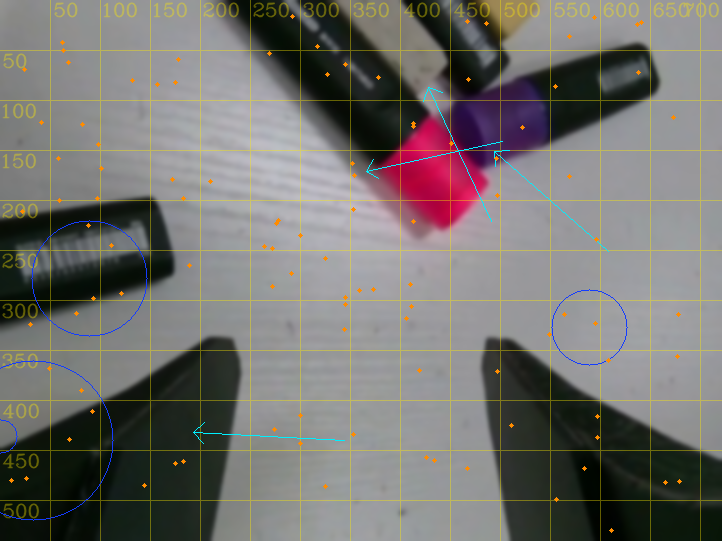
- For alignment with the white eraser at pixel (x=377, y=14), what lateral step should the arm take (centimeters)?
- 0.4 cm right
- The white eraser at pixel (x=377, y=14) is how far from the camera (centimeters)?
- about 22.2 cm
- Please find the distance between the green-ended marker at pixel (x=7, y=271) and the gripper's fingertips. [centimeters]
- about 9.1 cm
